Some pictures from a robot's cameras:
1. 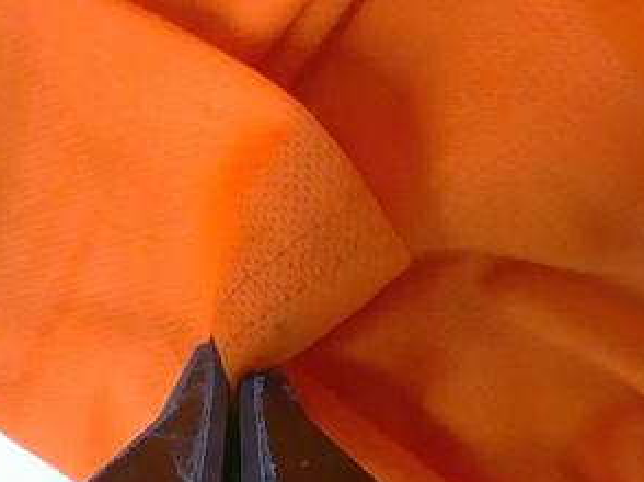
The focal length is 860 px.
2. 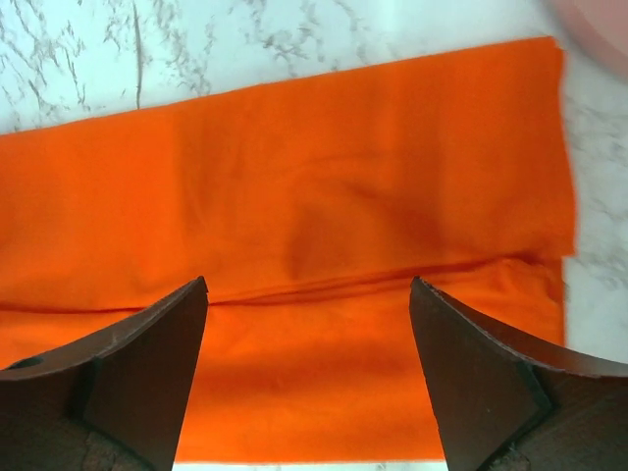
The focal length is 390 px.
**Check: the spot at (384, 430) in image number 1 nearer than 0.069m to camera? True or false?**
false

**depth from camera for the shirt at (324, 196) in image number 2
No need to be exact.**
0.21m

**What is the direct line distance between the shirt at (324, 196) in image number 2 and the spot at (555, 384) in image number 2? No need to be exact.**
0.16m

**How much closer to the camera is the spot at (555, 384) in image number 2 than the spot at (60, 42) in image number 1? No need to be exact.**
0.09m

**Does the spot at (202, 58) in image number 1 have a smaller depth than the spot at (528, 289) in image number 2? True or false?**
true

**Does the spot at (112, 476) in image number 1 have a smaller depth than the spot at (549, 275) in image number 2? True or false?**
true

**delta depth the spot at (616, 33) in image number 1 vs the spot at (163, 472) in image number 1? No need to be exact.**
0.04m

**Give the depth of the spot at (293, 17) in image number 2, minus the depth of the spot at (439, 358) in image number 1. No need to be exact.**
0.05m

